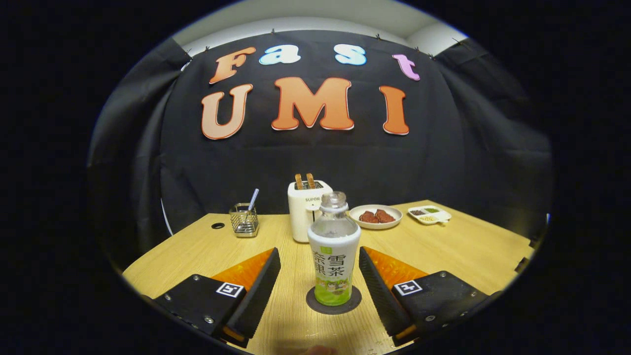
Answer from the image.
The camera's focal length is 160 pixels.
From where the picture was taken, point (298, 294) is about twenty centimetres away.
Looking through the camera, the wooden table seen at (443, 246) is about twenty-nine centimetres away.
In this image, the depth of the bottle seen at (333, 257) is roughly thirteen centimetres.
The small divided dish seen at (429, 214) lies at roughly forty-seven centimetres from the camera.
